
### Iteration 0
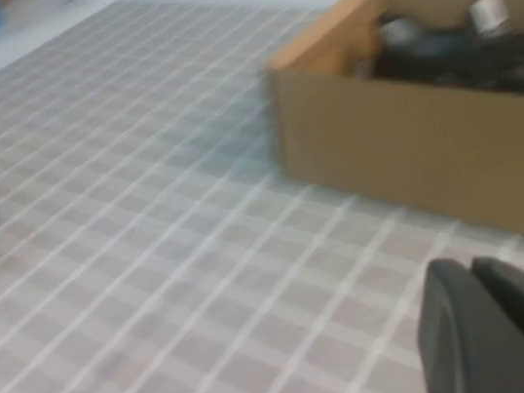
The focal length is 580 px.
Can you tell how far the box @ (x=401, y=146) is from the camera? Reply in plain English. I'd say 48.3 centimeters.
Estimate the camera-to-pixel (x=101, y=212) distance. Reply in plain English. It's roughly 62.6 centimeters from the lens.
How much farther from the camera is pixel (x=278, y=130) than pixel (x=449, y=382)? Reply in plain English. About 45.9 centimeters further away.
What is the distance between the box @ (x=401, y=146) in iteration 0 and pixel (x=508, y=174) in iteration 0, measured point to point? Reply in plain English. Somewhere around 8.2 centimeters.

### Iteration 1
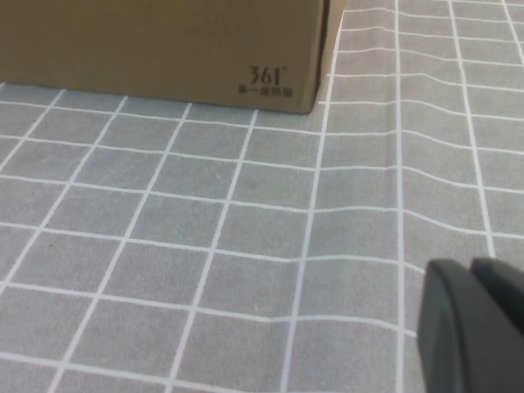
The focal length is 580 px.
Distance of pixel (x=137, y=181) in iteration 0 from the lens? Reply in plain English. Looks like 65.9 centimeters.
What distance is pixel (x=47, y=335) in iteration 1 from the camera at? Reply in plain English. Depth: 26.6 centimeters.
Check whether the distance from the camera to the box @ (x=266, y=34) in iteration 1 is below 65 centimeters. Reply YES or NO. YES
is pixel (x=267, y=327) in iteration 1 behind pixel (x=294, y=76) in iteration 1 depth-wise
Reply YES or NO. NO
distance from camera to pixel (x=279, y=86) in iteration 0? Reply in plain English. Around 52.1 centimeters.
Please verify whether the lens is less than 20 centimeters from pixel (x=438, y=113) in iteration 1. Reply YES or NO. NO
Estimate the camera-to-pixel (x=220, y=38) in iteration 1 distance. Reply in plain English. Its depth is about 36.9 centimeters.
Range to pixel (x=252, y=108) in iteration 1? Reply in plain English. That's 40.7 centimeters.
